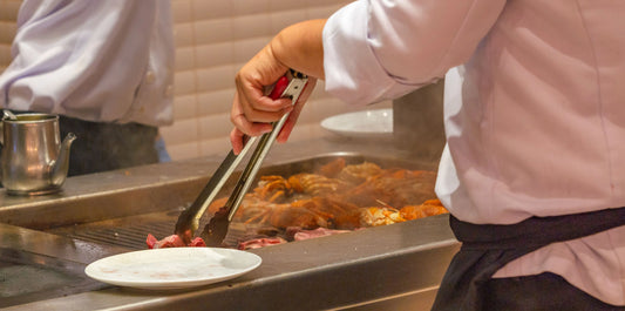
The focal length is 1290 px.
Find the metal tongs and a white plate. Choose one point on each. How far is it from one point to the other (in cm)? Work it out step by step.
Metal tongs: pixel (229, 168), depth ≈ 175.9 cm
White plate: pixel (171, 266), depth ≈ 164.9 cm
Gap in the image plane ≈ 14.2 cm
Depth gap = 175.9 - 164.9 = 11.0 cm
Distance = sqrt(gap in the image plane^2 + depth gap^2) = sqrt(14.2^2 + 11.0^2) = 18.0 cm
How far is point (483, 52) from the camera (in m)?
1.428
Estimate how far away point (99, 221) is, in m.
2.125
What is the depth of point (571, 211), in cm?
140.0
